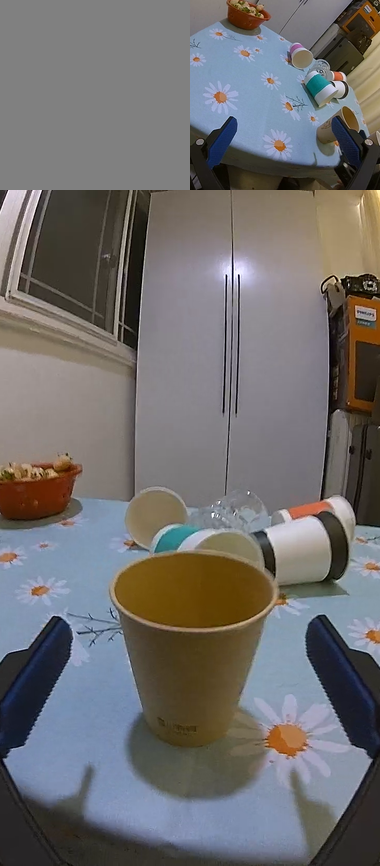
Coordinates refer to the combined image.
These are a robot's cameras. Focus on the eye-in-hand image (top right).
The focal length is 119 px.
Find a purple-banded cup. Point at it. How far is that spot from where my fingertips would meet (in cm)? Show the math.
Where the fingertips would meet: pixel (284, 115), depth ≈ 13.1 cm
Purple-banded cup: pixel (300, 55), depth ≈ 37.9 cm
Ahead = object depth - fingertip depth = 37.9 - 13.1 = 24.8 cm
Right of the fingertips ≈ 5.2 cm
Down from the fingertips ≈ -13.1 cm
Straight-line distance = √(ahead² + right² + down²) = √(24.8² + 5.2² + (-13.1)²) = 28.5 cm
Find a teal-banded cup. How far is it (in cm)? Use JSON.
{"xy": [319, 90], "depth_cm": 31.1}
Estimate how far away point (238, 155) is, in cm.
16.1
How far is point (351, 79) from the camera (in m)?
1.27
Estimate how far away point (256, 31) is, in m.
0.42
